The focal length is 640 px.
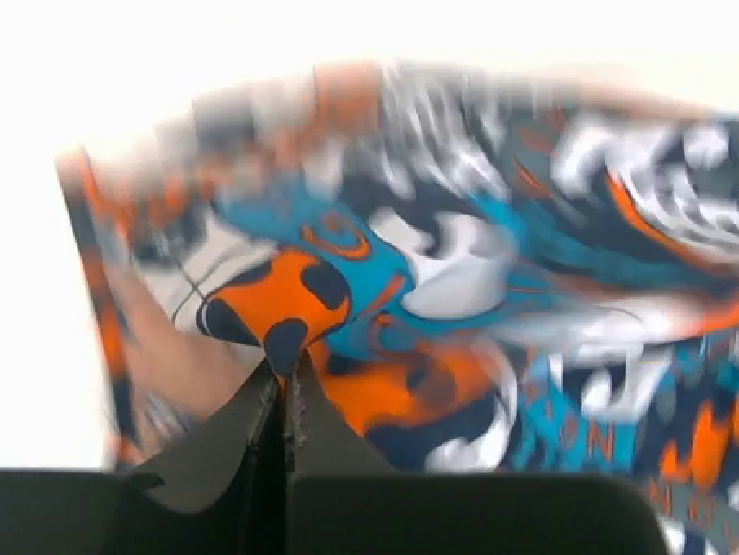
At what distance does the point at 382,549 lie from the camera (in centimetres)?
3.2

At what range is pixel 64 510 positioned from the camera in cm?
3.1

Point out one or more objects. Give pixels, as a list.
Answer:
- cloth (475, 266)

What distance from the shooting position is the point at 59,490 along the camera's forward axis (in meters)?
0.032

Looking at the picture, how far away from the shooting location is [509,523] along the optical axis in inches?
1.31

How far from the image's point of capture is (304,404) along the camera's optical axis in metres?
0.106

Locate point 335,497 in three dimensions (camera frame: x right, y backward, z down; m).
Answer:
(-0.002, -0.033, 0.012)

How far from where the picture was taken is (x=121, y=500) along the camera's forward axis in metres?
0.034

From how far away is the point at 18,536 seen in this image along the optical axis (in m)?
0.030

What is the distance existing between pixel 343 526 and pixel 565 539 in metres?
0.011

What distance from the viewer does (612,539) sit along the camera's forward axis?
0.109ft

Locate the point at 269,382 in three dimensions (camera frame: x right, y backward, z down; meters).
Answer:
(-0.019, -0.120, 0.020)
